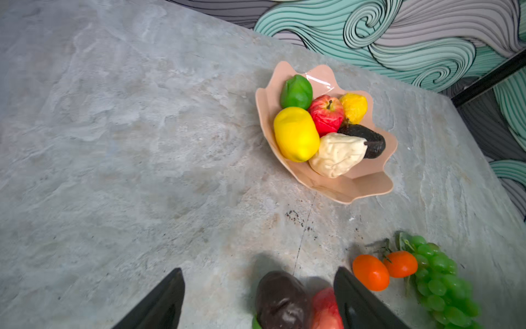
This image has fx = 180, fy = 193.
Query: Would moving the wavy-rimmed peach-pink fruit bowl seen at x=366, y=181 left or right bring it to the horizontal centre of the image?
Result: Left.
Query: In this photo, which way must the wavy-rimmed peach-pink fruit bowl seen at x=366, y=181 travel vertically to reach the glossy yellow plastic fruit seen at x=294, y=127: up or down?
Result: Up.
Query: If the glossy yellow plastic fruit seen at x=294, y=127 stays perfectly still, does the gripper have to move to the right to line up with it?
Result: Yes.
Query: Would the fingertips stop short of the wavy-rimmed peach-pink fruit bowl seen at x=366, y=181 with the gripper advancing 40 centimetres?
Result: No.
